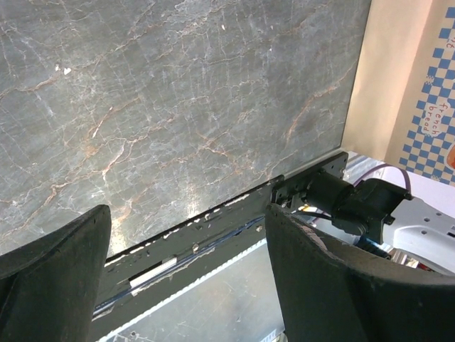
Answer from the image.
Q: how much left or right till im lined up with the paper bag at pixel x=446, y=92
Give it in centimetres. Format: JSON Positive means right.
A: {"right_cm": 34.4}
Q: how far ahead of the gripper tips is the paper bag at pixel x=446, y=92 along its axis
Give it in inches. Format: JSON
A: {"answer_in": 10.1}
